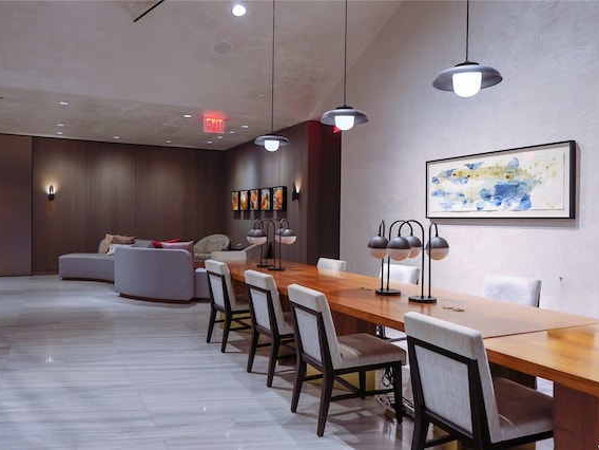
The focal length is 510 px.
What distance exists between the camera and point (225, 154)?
13.4 m

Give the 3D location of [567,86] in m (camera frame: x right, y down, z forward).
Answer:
(2.41, -1.25, 4.59)

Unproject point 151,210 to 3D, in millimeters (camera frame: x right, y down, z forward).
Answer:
(-3699, -356, 12735)

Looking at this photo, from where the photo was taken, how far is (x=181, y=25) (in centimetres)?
685

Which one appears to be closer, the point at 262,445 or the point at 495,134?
the point at 262,445

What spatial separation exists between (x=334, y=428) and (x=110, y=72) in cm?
613

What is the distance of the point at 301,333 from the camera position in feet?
11.1

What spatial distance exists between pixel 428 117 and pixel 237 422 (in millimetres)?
4337

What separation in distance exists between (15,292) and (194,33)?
5.51 metres

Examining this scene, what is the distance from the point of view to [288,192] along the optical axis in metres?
9.83

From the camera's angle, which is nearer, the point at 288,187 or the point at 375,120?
the point at 375,120

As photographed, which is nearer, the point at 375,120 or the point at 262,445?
the point at 262,445

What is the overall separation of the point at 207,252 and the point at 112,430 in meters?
8.89

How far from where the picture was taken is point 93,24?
6.64 metres

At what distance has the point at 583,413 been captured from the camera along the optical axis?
1920mm

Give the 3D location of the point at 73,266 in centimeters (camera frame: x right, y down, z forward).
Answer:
(-463, 85, 1043)

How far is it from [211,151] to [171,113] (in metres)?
4.71

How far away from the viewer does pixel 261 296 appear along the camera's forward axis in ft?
13.3

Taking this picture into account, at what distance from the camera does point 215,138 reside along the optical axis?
37.6 feet

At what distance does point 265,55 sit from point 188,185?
633cm

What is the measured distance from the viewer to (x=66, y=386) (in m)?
4.03

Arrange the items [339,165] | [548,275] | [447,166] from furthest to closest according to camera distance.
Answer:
[339,165], [447,166], [548,275]

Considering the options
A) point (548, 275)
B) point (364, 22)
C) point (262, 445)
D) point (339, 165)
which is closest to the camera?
point (262, 445)
